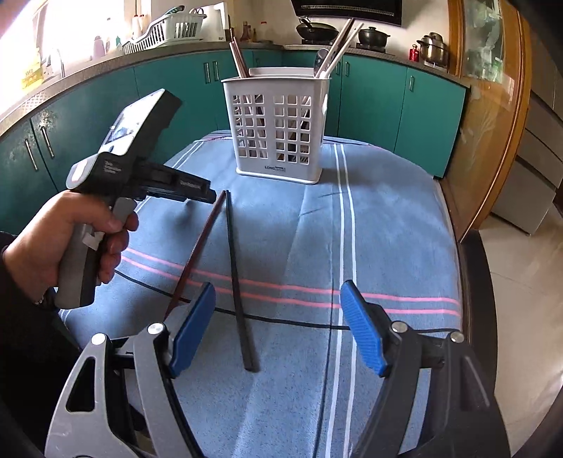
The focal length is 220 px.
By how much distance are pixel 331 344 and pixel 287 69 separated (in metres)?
0.35

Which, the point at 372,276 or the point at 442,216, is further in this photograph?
the point at 442,216

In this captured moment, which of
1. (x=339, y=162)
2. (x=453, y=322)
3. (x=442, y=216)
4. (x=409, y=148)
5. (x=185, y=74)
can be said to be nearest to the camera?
(x=453, y=322)

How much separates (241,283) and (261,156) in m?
0.19

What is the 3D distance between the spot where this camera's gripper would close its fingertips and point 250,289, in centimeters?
7.4

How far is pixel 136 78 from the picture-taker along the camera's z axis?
44.4 centimetres

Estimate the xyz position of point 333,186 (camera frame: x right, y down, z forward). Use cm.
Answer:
(8.0, -6.2, 30.5)

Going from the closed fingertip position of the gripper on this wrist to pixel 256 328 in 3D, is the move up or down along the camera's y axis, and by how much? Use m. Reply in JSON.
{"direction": "down", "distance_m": 0.047}

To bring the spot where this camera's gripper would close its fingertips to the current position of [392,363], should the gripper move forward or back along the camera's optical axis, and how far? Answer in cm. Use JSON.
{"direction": "back", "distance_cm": 7.3}

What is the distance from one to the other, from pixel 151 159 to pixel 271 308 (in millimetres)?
711

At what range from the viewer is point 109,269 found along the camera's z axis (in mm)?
143

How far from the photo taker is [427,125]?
1.03m

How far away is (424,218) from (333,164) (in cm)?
17.2

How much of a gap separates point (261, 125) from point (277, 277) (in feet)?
0.66

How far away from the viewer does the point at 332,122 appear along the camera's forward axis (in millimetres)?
1340

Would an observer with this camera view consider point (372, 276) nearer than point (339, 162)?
Yes

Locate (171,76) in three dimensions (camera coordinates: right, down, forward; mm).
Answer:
(-381, -543, 561)

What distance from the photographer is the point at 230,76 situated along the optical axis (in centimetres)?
82.8

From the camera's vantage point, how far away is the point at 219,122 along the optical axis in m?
0.90

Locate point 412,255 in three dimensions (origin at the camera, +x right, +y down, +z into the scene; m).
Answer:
(0.153, 0.031, 0.212)

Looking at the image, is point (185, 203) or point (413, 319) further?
point (185, 203)

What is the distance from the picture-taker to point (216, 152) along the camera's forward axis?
1.335ft

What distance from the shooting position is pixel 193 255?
0.740 ft

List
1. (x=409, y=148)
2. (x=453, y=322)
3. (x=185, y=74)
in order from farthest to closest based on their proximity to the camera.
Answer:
(x=409, y=148), (x=185, y=74), (x=453, y=322)

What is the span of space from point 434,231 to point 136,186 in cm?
33.6

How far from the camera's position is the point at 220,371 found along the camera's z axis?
0.14m

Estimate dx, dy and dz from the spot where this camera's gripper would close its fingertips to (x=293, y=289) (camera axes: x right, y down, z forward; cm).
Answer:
(1.3, 1.9, 6.5)
